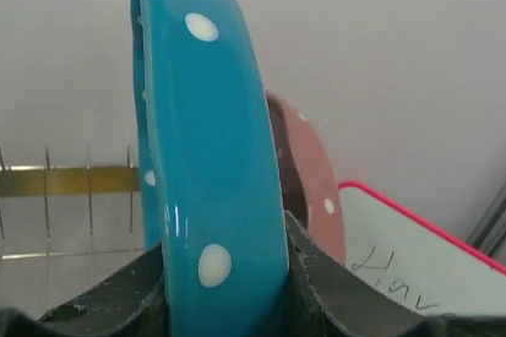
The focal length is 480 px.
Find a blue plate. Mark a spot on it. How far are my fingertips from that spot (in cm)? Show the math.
Where the fingertips would meet: at (237, 217), depth ≈ 14.9 cm
Blue plate: at (207, 125), depth ≈ 10.1 cm
Forward = object depth − fingertip depth = 10.1 − 14.9 = -4.8 cm
Right of the fingertips ≈ -0.5 cm
Down from the fingertips ≈ -2.6 cm
Total distance = √(forward² + right² + down²) = √((-4.8)² + (-0.5)² + (-2.6)²) = 5.5 cm
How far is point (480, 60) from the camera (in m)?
0.454
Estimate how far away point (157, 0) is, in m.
0.113
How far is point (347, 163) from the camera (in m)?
0.494
